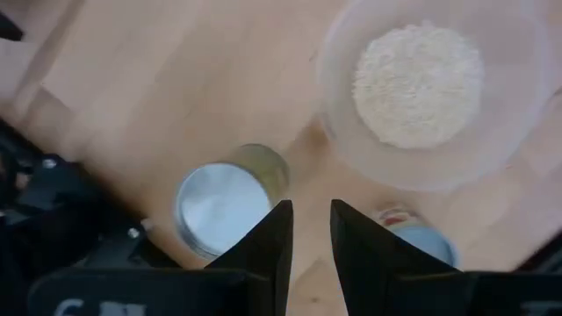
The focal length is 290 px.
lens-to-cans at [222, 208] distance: 18.0 cm
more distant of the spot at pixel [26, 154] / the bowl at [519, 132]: the spot at pixel [26, 154]
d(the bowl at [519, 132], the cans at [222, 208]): 25.1 cm
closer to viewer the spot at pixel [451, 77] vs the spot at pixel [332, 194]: the spot at pixel [451, 77]
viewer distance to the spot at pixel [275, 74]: 25.7 cm
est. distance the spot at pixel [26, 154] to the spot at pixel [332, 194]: 31.7 cm
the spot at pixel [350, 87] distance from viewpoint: 25.0 cm
